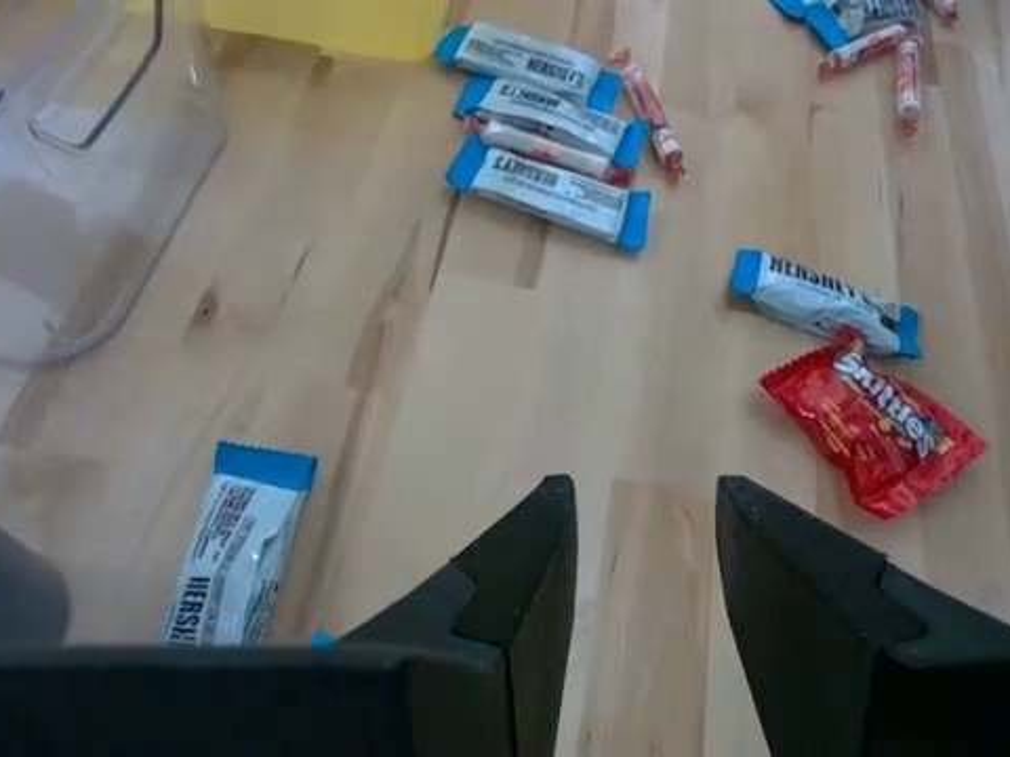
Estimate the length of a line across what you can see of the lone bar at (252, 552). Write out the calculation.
True span ≈ 3.0 cm
Opposite edges: (194, 536), (285, 562)
Span in pixels = √((285 - 194)² + (562 - 536)²) = 95 px
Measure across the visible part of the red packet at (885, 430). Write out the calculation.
True span ≈ 7.7 cm
Opposite edges: (817, 348), (936, 492)
Span in pixels = √((936 - 817)² + (492 - 348)²) = 187 px
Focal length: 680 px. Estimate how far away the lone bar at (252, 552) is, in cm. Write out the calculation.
Distance = focal length · true span / span in pixels = 680 · 3.0 / 95 = 21.5 cm
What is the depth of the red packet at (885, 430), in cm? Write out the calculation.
Distance = focal length · true span / span in pixels = 680 · 7.7 / 187 = 28.0 cm
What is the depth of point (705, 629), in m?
0.25
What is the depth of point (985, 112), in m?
0.42
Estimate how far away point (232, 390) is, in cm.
25.8
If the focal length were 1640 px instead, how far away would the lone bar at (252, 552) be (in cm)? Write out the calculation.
Distance = focal length · true span / span in pixels = 1640 · 3.0 / 95 = 51.8 cm
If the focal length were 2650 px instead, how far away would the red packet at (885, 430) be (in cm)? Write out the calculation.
Distance = focal length · true span / span in pixels = 2650 · 7.7 / 187 = 109.1 cm
